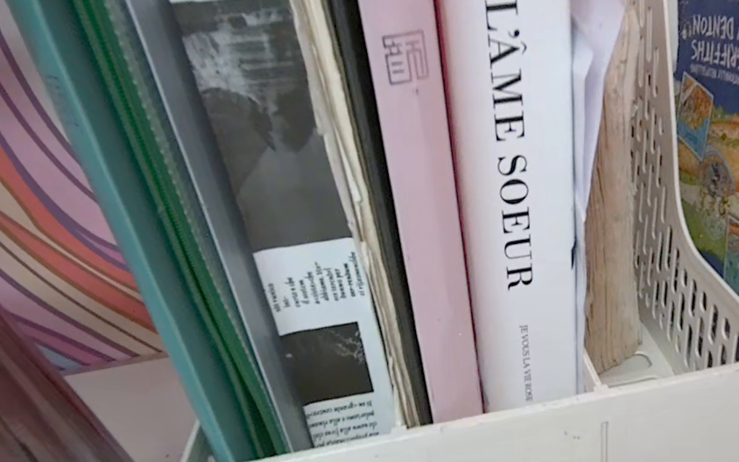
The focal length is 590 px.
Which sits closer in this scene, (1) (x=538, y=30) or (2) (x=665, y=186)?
(1) (x=538, y=30)

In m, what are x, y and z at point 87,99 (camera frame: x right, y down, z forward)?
(-0.073, -0.033, 0.190)

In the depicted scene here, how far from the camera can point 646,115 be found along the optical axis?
33.8cm

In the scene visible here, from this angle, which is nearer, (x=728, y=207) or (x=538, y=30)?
(x=538, y=30)

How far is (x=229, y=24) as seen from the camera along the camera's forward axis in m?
0.198

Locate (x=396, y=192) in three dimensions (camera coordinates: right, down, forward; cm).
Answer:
(1.1, -1.1, 19.7)

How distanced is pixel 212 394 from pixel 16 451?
0.182 feet

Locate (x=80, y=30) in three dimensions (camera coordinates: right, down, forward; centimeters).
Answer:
(-7.4, -4.9, 18.8)

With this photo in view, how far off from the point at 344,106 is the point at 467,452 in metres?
0.130

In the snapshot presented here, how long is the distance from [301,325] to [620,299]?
191mm

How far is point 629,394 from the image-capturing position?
0.703 feet

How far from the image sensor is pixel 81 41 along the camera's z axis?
0.617 feet

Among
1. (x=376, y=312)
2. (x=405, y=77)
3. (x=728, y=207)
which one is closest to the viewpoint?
(x=405, y=77)

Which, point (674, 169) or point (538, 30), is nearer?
point (538, 30)

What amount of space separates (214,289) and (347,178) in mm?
62

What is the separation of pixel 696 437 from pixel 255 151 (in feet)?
0.670

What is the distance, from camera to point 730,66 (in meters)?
0.274

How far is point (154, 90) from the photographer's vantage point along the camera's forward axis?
199 mm

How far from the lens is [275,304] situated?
0.240 m

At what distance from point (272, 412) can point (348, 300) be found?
0.052 metres

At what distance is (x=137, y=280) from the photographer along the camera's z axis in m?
0.216

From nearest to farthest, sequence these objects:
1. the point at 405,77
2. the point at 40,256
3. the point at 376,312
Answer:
1. the point at 405,77
2. the point at 376,312
3. the point at 40,256

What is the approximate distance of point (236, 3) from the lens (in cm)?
19.6
